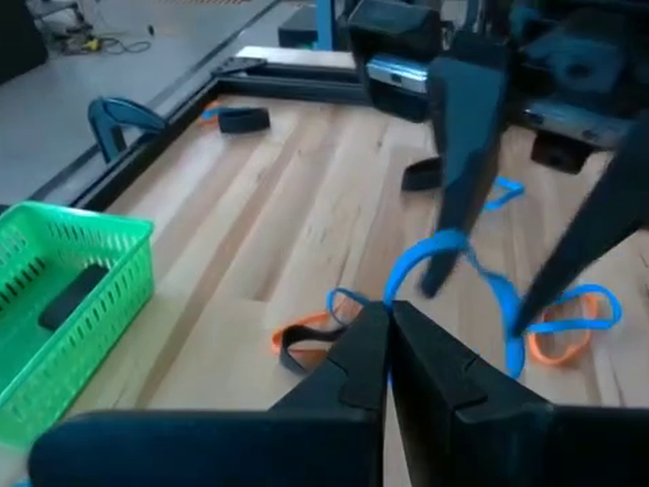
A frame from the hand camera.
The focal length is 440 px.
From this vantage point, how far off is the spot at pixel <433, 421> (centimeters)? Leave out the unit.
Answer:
6.7
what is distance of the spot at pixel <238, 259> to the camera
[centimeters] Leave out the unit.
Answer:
35.8
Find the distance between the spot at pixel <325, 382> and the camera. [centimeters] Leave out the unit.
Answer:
6.5
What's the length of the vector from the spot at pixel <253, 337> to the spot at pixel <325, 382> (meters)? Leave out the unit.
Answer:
0.242
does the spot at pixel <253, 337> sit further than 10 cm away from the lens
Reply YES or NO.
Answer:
YES.
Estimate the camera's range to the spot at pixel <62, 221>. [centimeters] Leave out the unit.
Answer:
32.4
